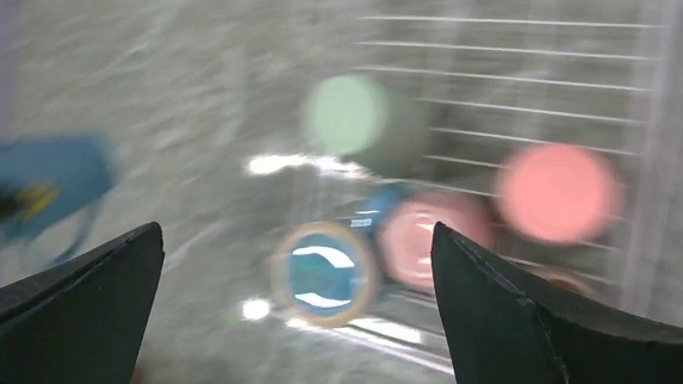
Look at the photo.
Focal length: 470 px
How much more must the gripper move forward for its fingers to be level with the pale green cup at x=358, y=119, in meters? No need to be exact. Roughly 0.17m
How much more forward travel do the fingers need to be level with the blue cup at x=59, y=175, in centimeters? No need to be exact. Roughly 16cm
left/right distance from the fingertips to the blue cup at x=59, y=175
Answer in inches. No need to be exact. Left: 8in
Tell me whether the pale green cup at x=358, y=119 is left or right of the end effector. Right
